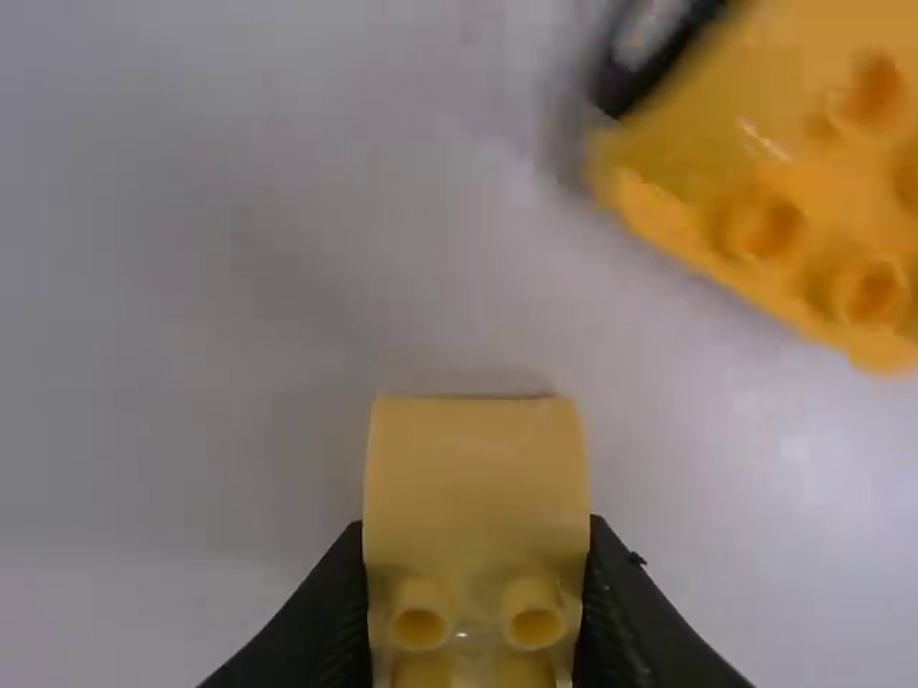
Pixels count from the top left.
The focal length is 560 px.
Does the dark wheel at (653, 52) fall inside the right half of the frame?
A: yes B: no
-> A: yes
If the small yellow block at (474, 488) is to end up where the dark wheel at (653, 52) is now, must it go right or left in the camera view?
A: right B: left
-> A: right
